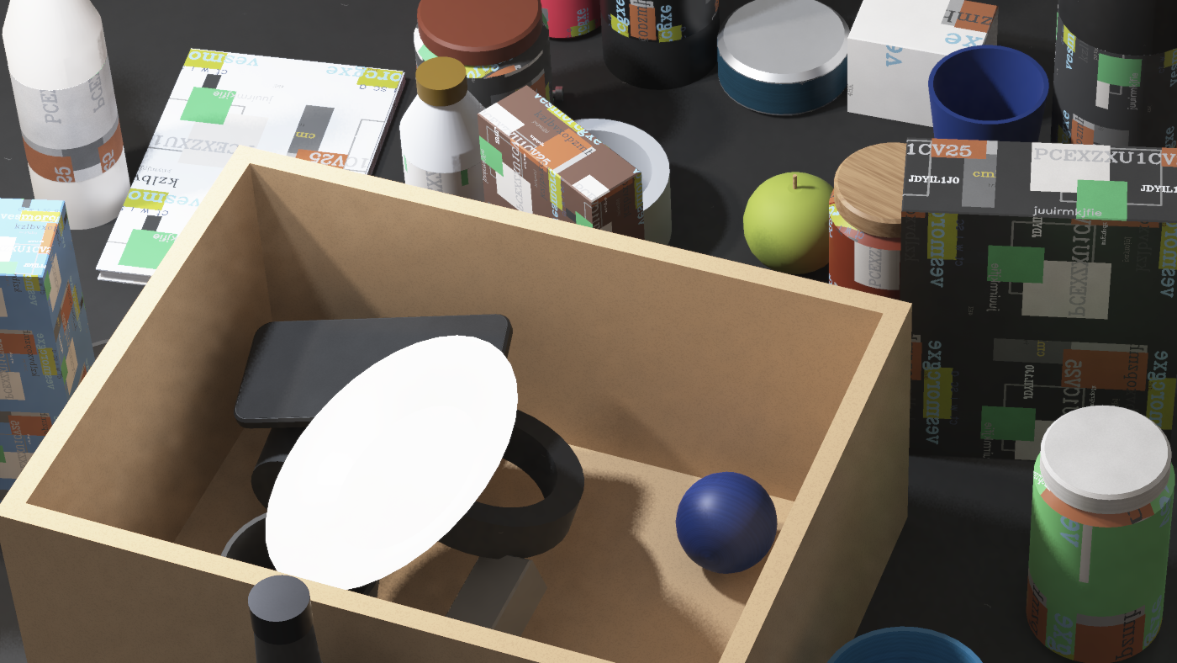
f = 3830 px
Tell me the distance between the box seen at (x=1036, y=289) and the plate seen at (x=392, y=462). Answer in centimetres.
37

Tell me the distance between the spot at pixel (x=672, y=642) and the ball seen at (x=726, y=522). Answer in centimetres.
7

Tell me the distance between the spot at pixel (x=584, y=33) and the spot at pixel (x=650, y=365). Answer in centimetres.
39

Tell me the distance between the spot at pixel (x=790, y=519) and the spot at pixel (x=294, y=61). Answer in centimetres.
65

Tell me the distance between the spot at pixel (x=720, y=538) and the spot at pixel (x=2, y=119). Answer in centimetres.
62

